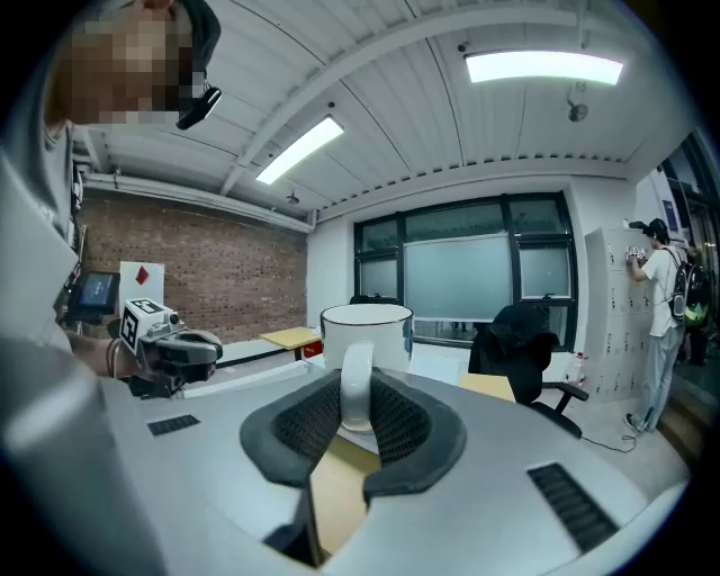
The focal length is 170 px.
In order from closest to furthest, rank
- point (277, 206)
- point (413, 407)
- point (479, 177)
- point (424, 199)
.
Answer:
point (413, 407) < point (479, 177) < point (424, 199) < point (277, 206)

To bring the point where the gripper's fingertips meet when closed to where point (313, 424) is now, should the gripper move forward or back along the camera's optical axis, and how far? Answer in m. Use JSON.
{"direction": "back", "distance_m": 0.039}

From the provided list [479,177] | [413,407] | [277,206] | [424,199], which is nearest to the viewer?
[413,407]

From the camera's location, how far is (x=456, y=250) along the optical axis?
2381 millimetres

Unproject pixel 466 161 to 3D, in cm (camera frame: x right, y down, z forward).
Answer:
(147.4, -167.3, 174.1)

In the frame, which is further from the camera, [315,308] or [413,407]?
[315,308]

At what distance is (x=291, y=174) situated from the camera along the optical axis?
7.163ft

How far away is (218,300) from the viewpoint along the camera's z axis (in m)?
2.299

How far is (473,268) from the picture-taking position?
7.338 feet

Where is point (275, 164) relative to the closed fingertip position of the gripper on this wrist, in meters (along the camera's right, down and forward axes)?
(-0.844, -1.328, 1.358)

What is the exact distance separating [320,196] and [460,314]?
122.74 inches

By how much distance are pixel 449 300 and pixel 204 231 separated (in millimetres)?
3986

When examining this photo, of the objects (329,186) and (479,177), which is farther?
(329,186)

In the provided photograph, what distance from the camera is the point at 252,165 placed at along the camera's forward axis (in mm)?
1839

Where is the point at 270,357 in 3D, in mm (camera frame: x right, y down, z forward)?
(-1573, 1307, 2802)

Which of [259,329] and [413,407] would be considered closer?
[413,407]

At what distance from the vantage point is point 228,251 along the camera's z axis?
7.974 ft

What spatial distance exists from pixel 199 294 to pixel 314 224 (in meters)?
2.486

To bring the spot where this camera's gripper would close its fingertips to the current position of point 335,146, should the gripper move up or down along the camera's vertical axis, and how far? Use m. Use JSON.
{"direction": "up", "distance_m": 1.719}

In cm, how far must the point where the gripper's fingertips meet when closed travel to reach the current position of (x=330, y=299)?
332.9

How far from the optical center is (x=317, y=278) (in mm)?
3594

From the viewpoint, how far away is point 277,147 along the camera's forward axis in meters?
1.607

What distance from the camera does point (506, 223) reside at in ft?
6.300

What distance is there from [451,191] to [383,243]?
4.819ft

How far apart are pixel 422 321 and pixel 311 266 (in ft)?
8.442

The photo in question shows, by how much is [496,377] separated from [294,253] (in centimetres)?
374.1

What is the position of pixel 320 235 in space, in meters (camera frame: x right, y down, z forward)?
(-0.790, -1.103, 3.587)
